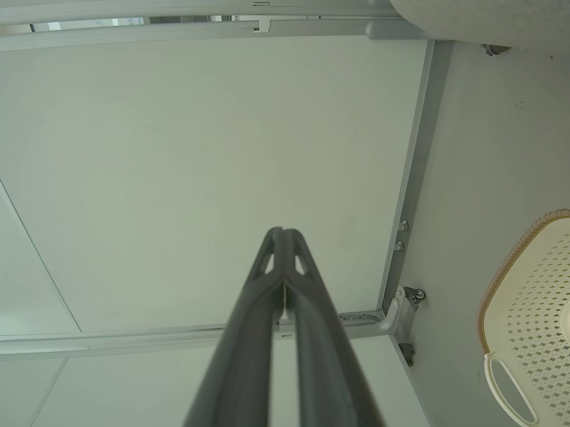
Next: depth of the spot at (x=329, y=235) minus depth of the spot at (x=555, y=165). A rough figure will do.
18 inches.
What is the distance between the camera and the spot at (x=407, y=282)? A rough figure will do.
41 inches.
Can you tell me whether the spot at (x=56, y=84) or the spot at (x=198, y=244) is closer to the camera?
The spot at (x=56, y=84).
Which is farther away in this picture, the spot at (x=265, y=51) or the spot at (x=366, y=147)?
The spot at (x=366, y=147).
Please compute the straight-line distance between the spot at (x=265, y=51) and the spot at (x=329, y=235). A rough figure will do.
22 inches.
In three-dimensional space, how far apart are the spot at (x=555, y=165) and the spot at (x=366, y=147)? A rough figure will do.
17 inches.
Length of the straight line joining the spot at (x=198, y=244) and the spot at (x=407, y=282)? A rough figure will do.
29 inches.
